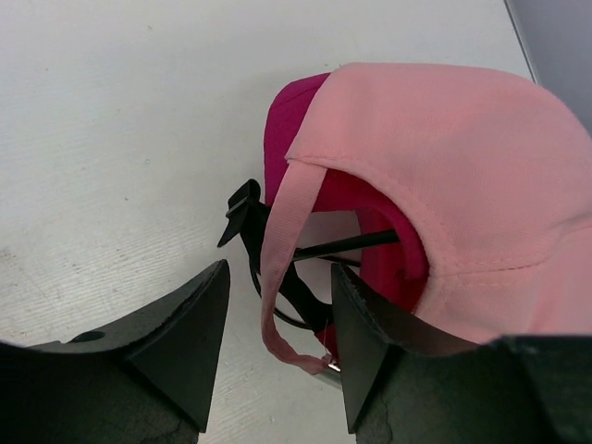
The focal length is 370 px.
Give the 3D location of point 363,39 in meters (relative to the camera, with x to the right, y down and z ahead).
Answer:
(0.078, -0.209, 0.404)

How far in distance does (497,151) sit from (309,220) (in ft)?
0.788

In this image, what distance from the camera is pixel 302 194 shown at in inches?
5.70

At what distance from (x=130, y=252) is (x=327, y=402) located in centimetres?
23.5

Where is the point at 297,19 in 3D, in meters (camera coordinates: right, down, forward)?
(0.004, -0.220, 0.385)

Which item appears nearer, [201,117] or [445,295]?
[445,295]

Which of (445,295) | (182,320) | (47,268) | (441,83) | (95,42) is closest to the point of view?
(182,320)

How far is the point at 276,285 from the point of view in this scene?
0.147 metres

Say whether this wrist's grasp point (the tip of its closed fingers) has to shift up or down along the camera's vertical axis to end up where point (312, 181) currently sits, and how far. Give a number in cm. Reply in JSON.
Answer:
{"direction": "up", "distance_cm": 3.5}

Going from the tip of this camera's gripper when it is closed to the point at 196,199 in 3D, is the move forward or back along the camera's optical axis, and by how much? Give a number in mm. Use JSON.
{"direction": "forward", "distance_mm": 191}

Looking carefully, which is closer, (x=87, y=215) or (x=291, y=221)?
(x=291, y=221)

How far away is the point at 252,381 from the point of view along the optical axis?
1.109ft

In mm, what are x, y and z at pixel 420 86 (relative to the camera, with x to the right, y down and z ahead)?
(54, -59, 154)

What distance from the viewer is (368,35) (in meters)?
0.406

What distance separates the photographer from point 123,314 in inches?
12.41

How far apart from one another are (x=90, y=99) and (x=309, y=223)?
0.761 feet

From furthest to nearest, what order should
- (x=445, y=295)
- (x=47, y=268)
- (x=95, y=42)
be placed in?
(x=95, y=42) → (x=47, y=268) → (x=445, y=295)

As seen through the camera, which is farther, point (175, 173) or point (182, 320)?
point (175, 173)

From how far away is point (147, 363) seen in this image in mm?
67

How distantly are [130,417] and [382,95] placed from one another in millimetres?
143

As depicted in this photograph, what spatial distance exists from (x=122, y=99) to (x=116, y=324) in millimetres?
307

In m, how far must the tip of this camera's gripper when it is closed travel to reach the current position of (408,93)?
0.090

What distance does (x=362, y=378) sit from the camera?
84 millimetres

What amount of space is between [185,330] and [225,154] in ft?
0.925

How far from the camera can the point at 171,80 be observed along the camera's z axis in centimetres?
34.5

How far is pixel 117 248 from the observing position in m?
0.319

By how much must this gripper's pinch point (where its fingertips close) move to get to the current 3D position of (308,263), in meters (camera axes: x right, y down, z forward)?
(0.019, 0.020, 0.213)
